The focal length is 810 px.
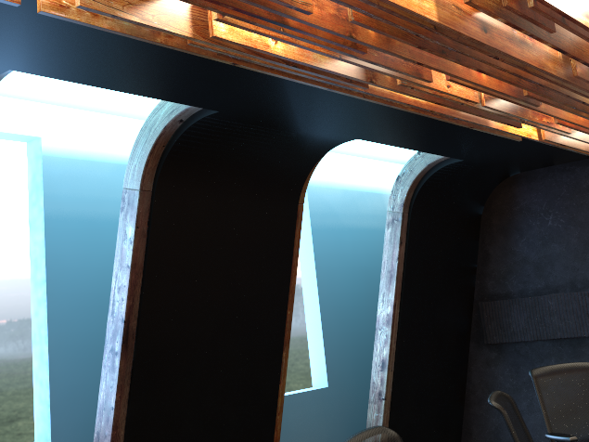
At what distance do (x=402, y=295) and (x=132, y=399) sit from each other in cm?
334

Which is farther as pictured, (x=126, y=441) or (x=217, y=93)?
(x=126, y=441)

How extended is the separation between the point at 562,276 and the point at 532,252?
15.6 inches

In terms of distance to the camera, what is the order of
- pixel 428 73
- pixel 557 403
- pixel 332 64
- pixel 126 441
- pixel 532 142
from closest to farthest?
pixel 332 64 < pixel 428 73 < pixel 126 441 < pixel 557 403 < pixel 532 142

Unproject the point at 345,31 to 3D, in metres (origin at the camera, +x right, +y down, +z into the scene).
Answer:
(0.23, -0.85, 3.57)

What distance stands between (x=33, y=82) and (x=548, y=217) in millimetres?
5534

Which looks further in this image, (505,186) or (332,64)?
(505,186)

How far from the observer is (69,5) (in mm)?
3075

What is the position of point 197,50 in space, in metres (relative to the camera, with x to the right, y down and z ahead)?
(-0.44, -0.77, 3.61)

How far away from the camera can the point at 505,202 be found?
903 cm

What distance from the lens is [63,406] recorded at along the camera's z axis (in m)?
6.04

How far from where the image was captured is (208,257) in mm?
5876

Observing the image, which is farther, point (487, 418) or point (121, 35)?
point (487, 418)

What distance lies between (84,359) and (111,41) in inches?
128

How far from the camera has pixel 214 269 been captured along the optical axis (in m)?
5.94

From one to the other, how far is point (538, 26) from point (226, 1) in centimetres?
156

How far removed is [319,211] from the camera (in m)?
8.89

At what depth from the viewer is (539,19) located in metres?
3.71

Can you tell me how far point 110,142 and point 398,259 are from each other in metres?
2.98

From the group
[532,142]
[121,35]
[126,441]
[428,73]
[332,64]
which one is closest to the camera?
[121,35]

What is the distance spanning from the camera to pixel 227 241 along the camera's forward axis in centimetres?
601

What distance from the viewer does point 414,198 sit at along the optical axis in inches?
314

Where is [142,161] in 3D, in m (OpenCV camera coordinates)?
(-1.00, -0.40, 5.34)
